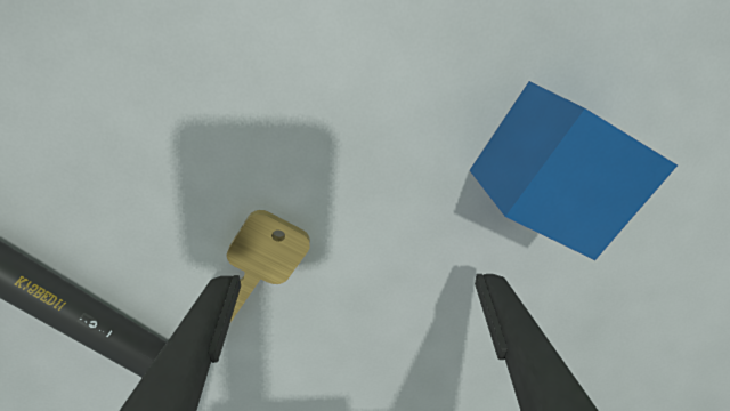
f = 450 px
the block near column 567, row 171 from gripper fingertips: 6.2 cm
the key near column 266, row 251 separation from fingertips: 2.9 cm
hand lateral shift for the marker near column 75, row 313: Left 8.2 cm
the spot at column 9, row 226 lateral offset from jaws: Left 9.9 cm
